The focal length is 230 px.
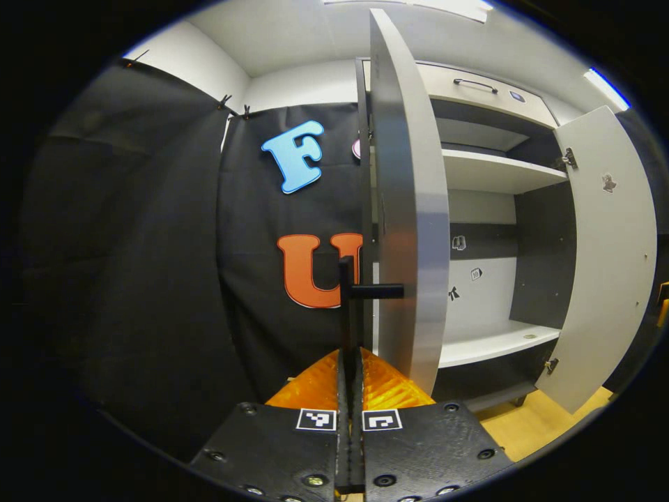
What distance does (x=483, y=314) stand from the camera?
1.756 ft

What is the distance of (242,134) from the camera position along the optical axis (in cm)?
77.9

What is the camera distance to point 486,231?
52.7cm

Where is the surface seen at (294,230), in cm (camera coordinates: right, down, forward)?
(-14.2, -8.2, 77.3)

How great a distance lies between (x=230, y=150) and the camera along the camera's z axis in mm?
773

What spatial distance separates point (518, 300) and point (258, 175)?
1.032 m

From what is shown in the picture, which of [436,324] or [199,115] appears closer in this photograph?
[436,324]

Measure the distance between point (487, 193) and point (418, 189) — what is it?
1.989ft

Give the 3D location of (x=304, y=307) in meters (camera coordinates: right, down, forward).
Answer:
(-0.112, 0.232, 0.776)

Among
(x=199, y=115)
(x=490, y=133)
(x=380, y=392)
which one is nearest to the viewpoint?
(x=380, y=392)

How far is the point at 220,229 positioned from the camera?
2.556 feet

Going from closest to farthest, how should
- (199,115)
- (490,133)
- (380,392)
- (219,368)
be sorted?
(380,392)
(490,133)
(199,115)
(219,368)

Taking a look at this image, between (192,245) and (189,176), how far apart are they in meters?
0.288

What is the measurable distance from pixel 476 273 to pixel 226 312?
895mm

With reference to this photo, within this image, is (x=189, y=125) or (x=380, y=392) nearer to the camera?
(x=380, y=392)

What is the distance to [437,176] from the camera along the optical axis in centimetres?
9.5

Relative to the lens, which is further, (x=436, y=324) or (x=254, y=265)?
(x=254, y=265)

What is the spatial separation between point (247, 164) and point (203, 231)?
1.115 ft

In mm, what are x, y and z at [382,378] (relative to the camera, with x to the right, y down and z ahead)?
(22, 72, 92)

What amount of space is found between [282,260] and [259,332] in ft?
1.130

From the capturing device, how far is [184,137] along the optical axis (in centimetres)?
57.3

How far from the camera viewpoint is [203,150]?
2.229 ft

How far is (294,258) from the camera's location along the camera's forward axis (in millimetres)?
772
